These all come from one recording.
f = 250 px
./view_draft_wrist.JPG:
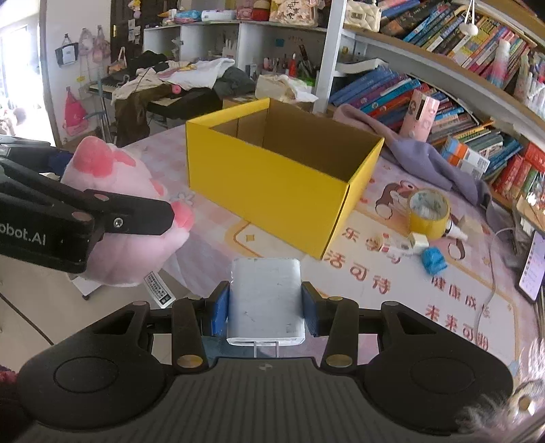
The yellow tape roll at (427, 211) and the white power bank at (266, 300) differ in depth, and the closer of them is the white power bank.
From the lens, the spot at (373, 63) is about 22.6 in away.
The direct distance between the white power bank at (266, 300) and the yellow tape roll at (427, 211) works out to 15.7 in.
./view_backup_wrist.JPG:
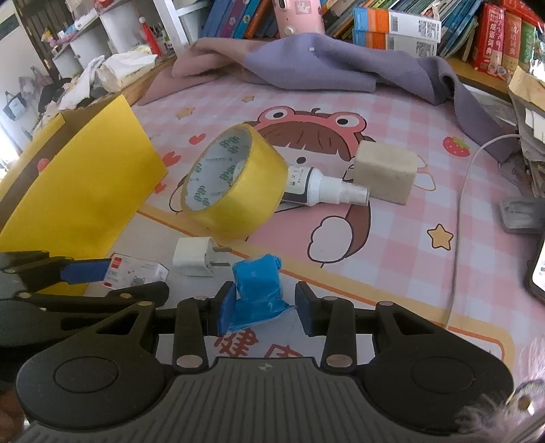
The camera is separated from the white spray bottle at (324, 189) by 7.7 in.
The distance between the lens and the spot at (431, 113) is 10.2 in.
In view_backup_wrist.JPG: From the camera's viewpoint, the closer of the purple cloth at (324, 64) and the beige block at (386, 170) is the beige block.
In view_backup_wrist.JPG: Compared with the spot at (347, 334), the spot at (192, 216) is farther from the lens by 4.6 in.
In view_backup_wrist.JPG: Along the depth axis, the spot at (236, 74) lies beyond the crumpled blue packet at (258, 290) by 10.9 in.
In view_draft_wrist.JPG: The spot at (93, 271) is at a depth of 4.1 in.
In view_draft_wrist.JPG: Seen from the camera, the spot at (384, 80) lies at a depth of 24.1 in.
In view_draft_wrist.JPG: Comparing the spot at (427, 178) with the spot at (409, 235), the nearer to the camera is the spot at (409, 235).
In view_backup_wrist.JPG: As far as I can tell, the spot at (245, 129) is 7.7 in from the camera.
